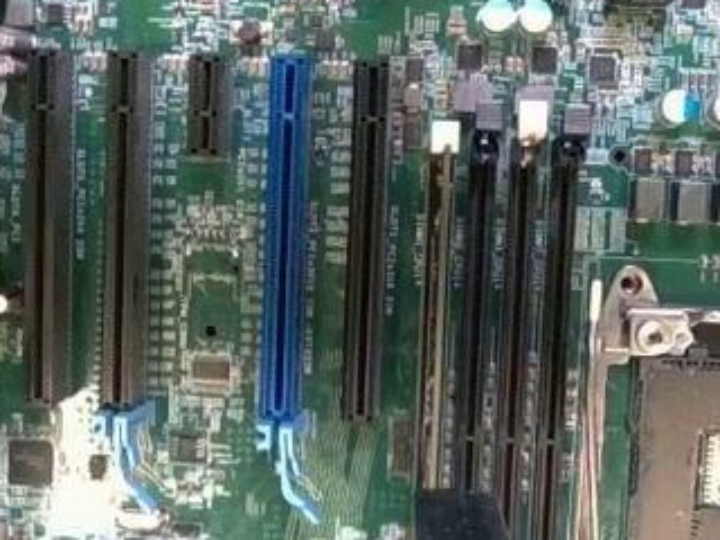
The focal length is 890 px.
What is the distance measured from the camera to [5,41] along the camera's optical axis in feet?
0.708

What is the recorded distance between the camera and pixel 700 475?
224 millimetres

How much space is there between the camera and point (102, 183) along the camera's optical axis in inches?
8.94

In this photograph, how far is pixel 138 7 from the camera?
0.224 meters

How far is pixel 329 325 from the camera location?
8.95 inches

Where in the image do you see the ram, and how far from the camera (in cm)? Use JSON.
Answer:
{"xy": [437, 325], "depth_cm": 22.3}

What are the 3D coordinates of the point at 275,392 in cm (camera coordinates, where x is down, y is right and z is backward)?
(3.0, -2.1, -22.0)

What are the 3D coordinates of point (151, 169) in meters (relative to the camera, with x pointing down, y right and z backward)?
(-0.026, -0.053, -0.227)

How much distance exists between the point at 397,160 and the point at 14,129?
0.320ft

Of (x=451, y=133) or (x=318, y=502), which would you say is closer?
(x=451, y=133)

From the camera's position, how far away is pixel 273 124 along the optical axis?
216 mm

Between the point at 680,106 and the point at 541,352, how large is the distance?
69 mm

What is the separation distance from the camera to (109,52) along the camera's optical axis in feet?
0.710

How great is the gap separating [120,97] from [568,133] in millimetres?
108

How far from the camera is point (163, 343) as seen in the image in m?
0.230

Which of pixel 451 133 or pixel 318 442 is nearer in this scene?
pixel 451 133

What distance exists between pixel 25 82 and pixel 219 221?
5.9 centimetres
